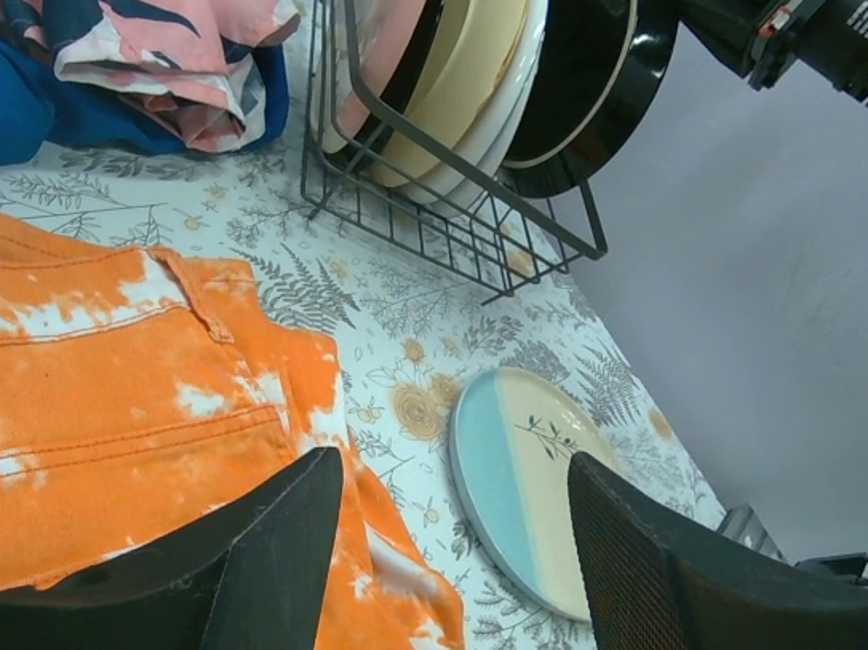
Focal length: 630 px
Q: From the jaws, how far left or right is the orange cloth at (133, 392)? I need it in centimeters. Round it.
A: 14 cm left
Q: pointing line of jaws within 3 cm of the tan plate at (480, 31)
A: no
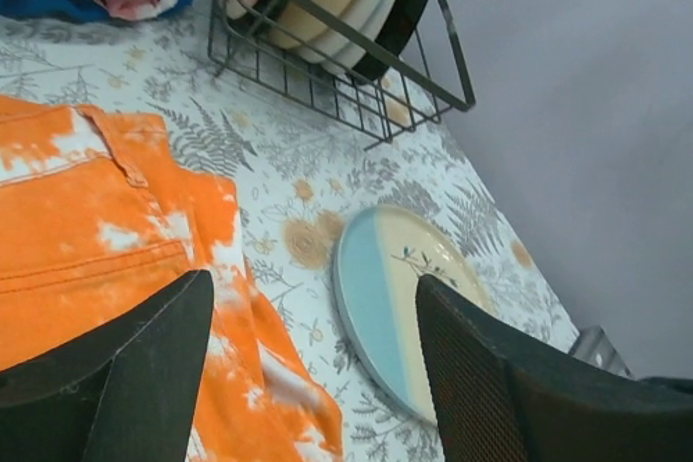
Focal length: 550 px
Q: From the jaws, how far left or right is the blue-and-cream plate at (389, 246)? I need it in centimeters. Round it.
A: 7 cm right
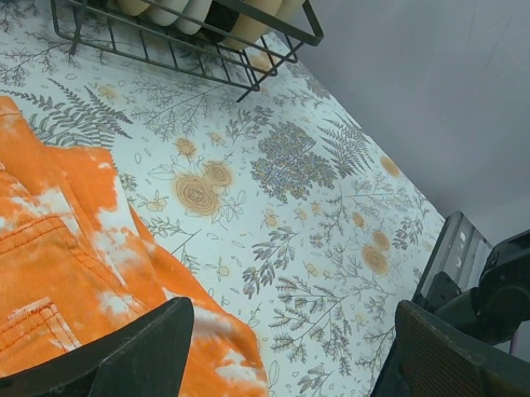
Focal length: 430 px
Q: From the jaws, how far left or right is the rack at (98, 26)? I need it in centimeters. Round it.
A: 19 cm left
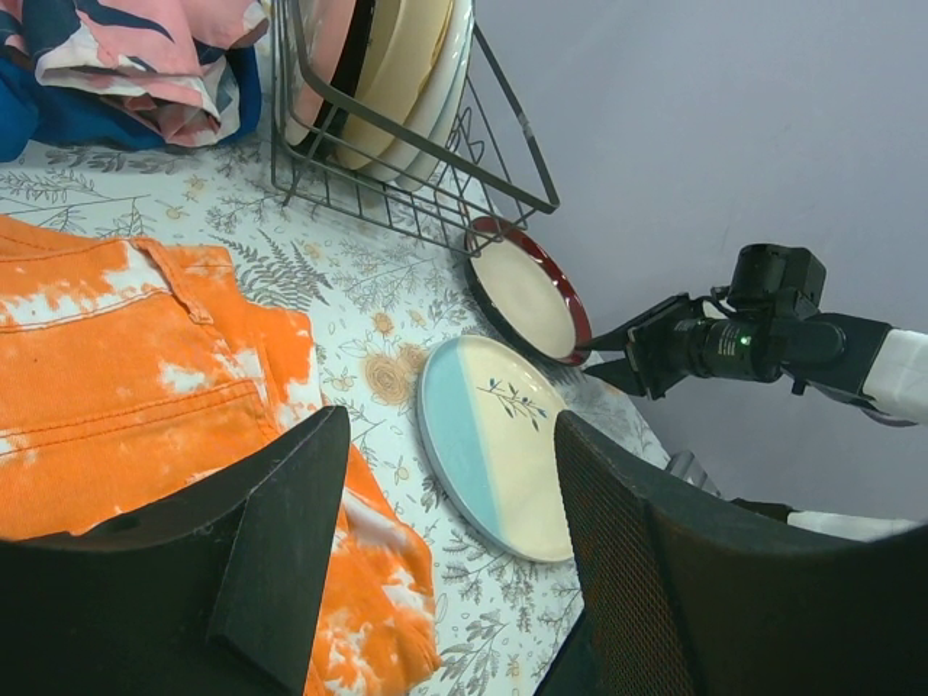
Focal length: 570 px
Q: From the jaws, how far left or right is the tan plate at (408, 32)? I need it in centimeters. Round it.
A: 3 cm left
